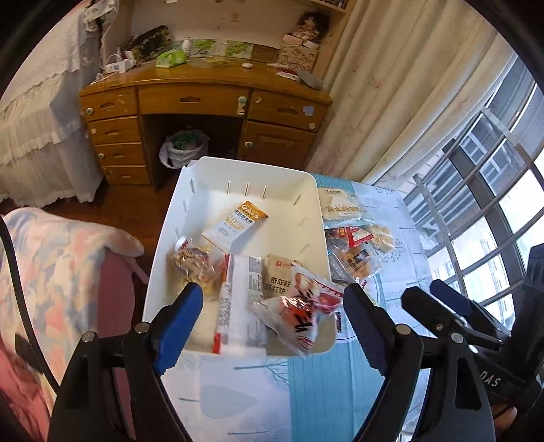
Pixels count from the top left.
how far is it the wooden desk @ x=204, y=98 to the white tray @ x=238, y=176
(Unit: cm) 57.0 cm
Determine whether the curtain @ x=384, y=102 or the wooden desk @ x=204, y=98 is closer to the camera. the curtain
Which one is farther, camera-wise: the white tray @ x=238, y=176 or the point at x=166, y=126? the point at x=166, y=126
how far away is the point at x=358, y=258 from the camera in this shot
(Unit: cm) 38.0 cm
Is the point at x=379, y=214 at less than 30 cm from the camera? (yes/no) no
